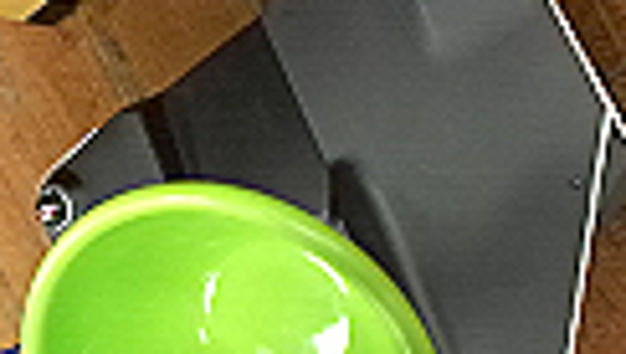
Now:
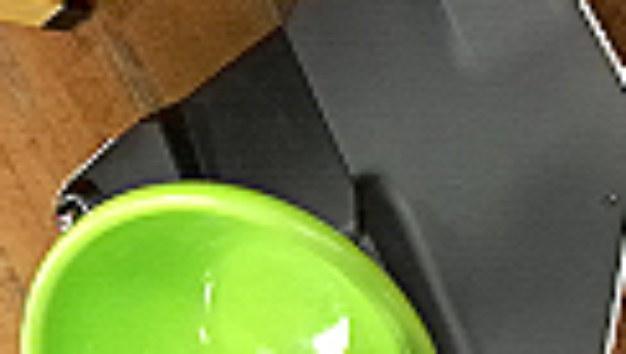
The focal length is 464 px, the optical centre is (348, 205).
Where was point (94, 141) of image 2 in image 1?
[78, 132]
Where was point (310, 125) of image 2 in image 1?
[286, 112]
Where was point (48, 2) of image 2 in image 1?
out of view
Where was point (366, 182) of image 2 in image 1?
[341, 170]
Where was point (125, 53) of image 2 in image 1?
[110, 48]
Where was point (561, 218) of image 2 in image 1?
[528, 201]
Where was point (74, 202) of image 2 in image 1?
[54, 192]
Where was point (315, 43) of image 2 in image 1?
[291, 33]
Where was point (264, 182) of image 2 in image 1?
[243, 171]
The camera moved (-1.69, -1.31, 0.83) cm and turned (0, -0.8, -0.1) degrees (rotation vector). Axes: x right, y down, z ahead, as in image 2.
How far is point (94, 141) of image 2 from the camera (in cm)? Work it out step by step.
In image 1: (78, 132)
Lens distortion: small
Without the rotation = (78, 132) rotated by (0, 0.8, 0.1) degrees = (87, 132)
Disparity in y = 132 - 141 = -9 px, too small to triangulate
Depth: about 93.5 cm
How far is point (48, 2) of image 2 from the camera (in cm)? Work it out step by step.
In image 1: out of view, so can't triangulate
Depth: about 77.5 cm
